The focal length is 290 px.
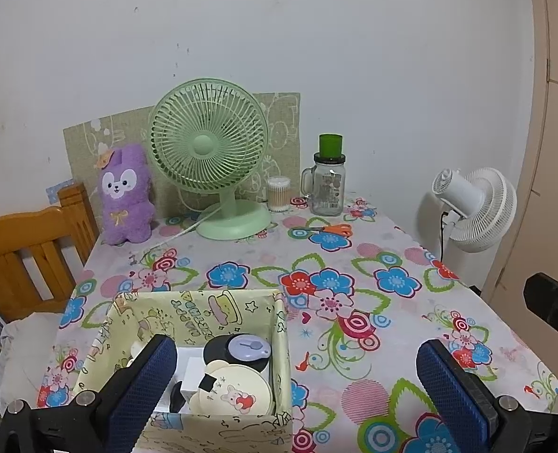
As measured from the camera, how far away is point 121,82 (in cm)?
54.0

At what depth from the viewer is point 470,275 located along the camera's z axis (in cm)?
122.3

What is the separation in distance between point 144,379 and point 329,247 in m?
0.496

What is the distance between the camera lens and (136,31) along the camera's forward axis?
1.618ft

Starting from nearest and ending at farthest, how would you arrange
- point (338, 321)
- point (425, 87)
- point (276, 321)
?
point (276, 321) < point (338, 321) < point (425, 87)

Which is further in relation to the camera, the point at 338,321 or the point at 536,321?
the point at 536,321

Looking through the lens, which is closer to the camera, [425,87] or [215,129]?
[215,129]

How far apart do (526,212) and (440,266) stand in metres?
0.934

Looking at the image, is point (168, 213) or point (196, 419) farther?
point (168, 213)

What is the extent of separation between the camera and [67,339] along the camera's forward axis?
0.346 metres

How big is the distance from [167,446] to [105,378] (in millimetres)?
92

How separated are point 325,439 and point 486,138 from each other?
1128 mm

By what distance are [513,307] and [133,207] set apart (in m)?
1.621

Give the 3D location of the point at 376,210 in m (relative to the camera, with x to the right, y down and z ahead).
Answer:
(0.245, -0.044, 0.706)

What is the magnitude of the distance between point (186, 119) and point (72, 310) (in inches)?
15.25

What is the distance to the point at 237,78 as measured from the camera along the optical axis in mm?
617

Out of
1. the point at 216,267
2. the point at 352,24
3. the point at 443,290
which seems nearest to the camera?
the point at 443,290

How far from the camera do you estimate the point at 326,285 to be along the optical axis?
0.455 m

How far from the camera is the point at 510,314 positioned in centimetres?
107.6

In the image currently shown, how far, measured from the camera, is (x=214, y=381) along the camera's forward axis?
251mm

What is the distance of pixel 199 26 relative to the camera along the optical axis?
53.1 centimetres

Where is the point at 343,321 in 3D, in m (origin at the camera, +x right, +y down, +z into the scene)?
(0.089, 0.131, 0.378)

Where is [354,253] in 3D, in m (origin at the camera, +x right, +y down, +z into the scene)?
(0.142, 0.051, 0.532)
